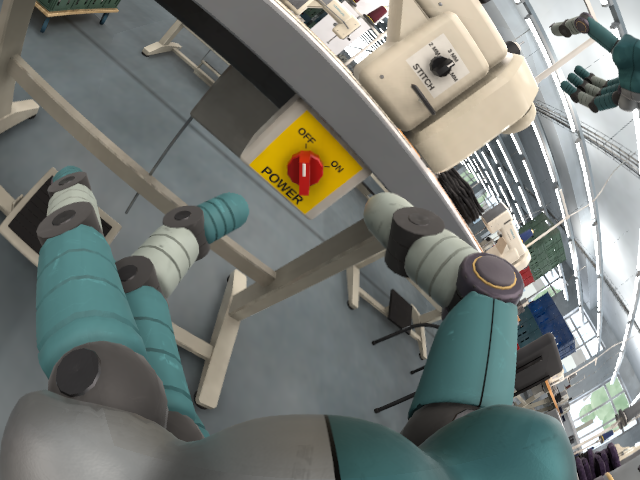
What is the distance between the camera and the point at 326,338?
4.324 ft

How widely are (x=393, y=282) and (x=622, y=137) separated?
3169 mm

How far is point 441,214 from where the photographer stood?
0.296 m

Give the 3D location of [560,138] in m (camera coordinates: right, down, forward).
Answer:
(3.546, -1.497, 3.329)

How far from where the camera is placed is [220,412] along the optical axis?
72.6cm

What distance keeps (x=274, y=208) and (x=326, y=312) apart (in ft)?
2.017

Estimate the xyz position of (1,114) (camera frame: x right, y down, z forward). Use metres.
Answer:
(-0.916, -0.361, 0.471)

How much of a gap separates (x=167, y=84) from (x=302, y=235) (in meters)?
1.192

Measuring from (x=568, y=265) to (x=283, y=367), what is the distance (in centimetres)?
999.6

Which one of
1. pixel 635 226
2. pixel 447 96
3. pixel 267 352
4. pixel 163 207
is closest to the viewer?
pixel 447 96

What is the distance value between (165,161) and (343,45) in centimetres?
266.0

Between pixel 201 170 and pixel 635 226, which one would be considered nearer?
pixel 201 170

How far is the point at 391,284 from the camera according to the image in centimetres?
238.6

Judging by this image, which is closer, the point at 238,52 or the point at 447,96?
the point at 238,52

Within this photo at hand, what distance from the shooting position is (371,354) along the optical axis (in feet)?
5.031

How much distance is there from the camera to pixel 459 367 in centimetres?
8.8

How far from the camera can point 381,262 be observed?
98.15 inches

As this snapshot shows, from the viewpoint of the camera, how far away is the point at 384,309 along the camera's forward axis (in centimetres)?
188.6

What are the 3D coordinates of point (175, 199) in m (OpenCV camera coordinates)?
(-0.338, -0.095, 0.653)

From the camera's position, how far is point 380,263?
2459 millimetres

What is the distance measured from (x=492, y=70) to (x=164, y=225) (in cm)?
52.0

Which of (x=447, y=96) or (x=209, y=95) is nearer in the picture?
(x=447, y=96)

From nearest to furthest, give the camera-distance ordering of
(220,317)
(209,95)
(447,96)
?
1. (447,96)
2. (209,95)
3. (220,317)
